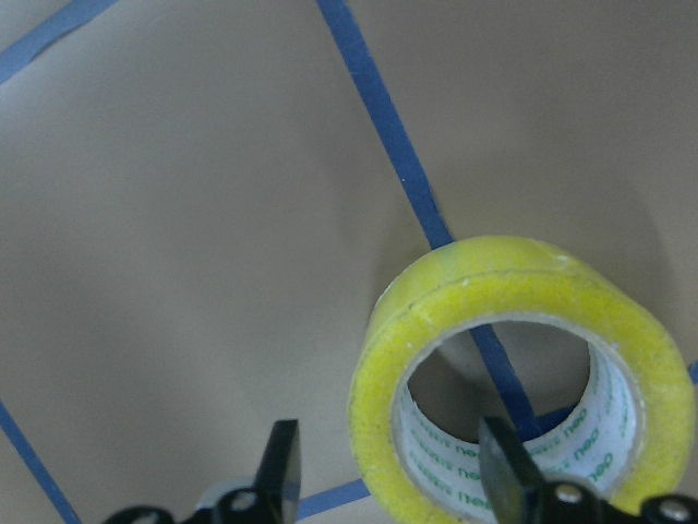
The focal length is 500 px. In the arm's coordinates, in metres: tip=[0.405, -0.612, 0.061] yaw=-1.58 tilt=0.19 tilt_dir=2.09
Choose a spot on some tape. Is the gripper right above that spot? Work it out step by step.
Tape: pixel (626, 437)
Going straight down, the gripper lands at: (391, 439)
Gap right in the image ≈ 0.077 m
Gap up in the image ≈ -0.002 m
Image right, in the arm's axes = (cos(yaw), sin(yaw)) = (cos(-1.58), sin(-1.58)) = (-0.009, -1.000)
Image up, in the arm's axes = (-sin(yaw), cos(yaw)) = (1.000, -0.009)
Move = gap right × image right + gap up × image up = 0.077 × (-0.009, -1.000) + (-0.002) × (1.000, -0.009) = (-0.003, -0.077) m
New position = tip + move = (0.405, -0.612) + (-0.003, -0.077) = (0.402, -0.689) m
Distance to move = √((-0.003)² + (-0.077)²) = 0.077 m
Lined up (within 0.02 m)? 0.077 ≥ 0.02, so no
